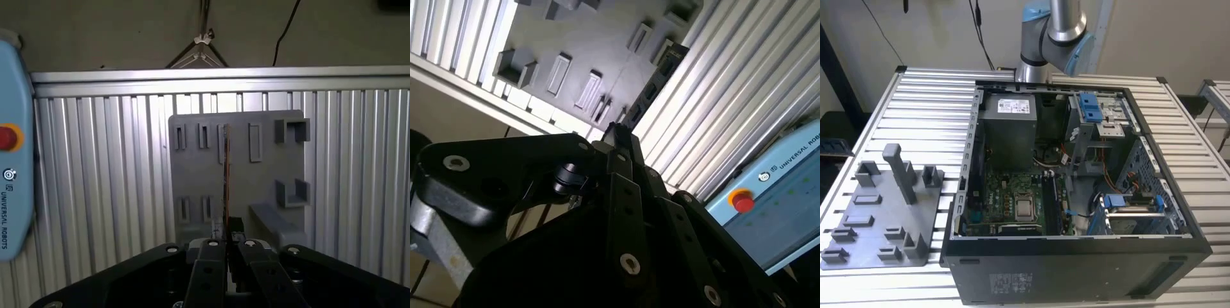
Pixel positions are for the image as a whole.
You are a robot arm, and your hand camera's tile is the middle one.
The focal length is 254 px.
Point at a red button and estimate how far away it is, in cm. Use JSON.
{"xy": [742, 202], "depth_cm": 38.0}
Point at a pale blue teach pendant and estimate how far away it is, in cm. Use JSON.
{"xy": [781, 205], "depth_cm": 41.2}
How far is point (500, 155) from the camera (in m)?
0.082
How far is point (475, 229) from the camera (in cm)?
6.7
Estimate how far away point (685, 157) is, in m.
0.418
